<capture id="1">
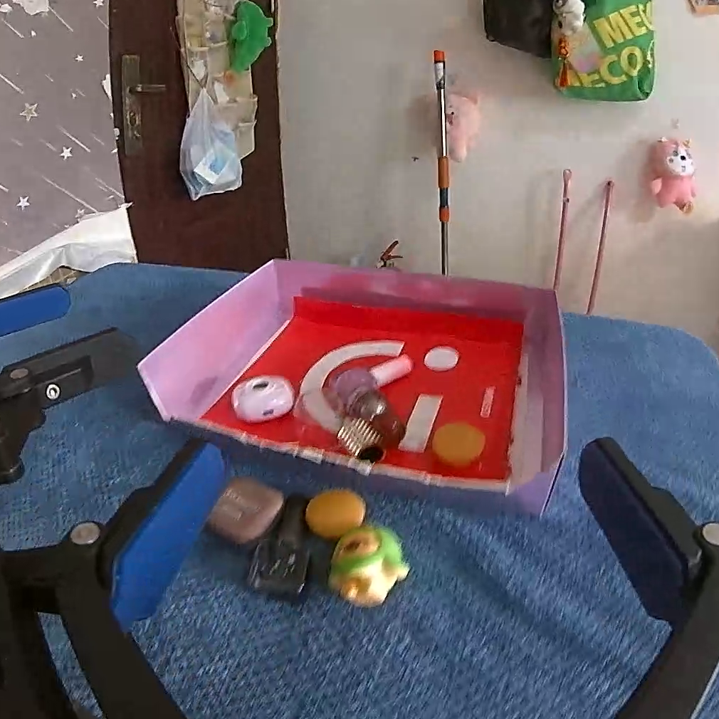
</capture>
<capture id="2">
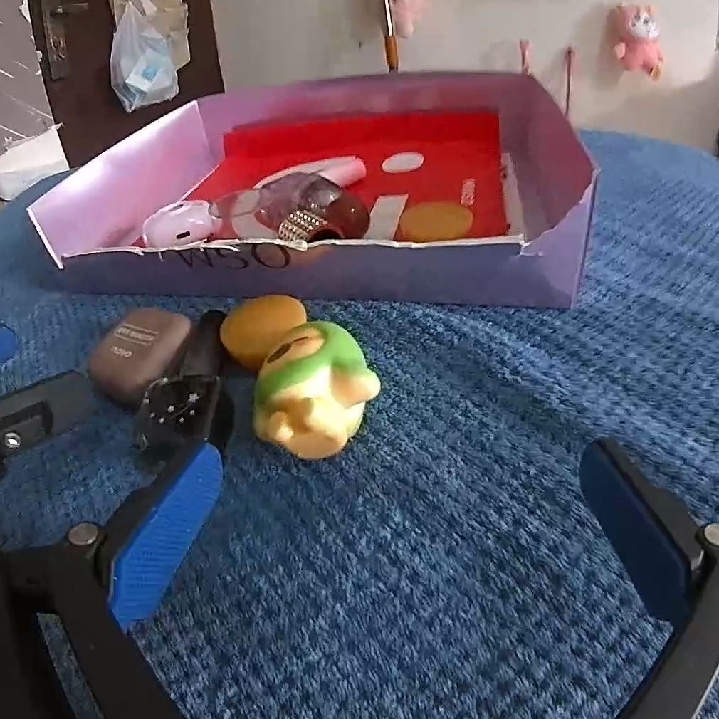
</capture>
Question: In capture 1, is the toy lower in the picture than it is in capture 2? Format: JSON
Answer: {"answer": "yes"}

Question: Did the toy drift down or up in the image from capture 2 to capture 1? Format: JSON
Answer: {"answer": "down"}

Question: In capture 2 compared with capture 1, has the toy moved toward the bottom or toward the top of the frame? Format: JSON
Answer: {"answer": "toward the top"}

